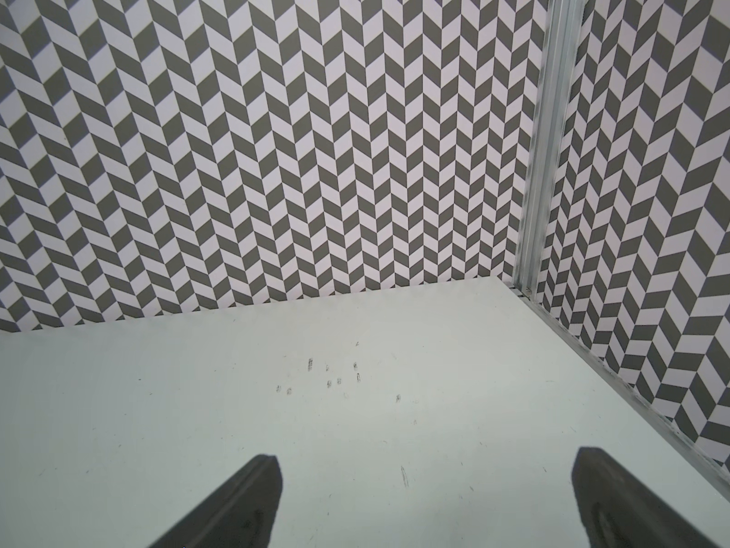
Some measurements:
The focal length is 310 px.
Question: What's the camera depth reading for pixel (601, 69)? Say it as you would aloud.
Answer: Fourteen inches

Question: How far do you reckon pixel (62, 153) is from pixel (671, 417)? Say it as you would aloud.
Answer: Thirty inches

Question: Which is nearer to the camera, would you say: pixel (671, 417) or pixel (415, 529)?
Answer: Pixel (415, 529)

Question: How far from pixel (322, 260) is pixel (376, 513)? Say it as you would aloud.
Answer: Fourteen inches

